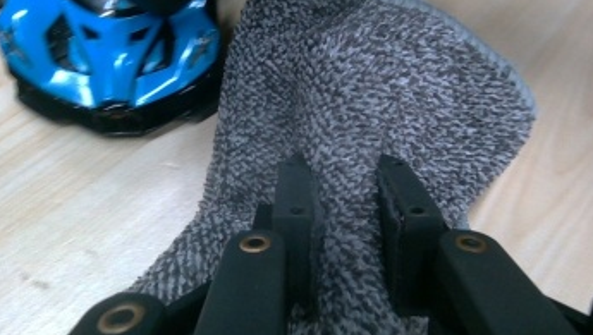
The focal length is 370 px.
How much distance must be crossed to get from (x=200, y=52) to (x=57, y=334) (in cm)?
9.3

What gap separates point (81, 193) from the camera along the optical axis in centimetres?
12.0

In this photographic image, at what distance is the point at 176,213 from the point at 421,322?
79 mm

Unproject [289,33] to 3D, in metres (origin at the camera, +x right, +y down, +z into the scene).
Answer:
(-0.002, -0.044, 0.121)

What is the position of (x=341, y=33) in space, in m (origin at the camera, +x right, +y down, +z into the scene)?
(0.014, -0.041, 0.113)

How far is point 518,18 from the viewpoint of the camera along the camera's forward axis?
0.198m

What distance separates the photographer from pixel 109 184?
0.402 feet

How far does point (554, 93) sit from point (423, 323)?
0.158m

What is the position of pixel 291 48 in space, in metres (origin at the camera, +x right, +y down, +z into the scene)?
(-0.002, -0.038, 0.118)

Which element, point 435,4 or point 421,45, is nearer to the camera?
point 421,45

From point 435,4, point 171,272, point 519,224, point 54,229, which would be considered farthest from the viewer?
point 435,4

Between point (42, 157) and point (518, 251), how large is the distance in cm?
17.2

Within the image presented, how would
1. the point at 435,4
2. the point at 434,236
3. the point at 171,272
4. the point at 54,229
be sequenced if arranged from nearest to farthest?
the point at 434,236 → the point at 171,272 → the point at 54,229 → the point at 435,4

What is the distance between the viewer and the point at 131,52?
0.120 metres

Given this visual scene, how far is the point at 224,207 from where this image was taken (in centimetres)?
10.4

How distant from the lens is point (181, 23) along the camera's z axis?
0.126 metres

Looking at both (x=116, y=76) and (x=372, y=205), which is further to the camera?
(x=116, y=76)

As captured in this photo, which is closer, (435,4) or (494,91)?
(494,91)

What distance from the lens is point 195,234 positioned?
9.9 cm

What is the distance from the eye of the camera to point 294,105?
0.370 ft

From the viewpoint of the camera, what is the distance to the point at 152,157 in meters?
0.129

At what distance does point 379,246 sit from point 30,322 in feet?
0.318
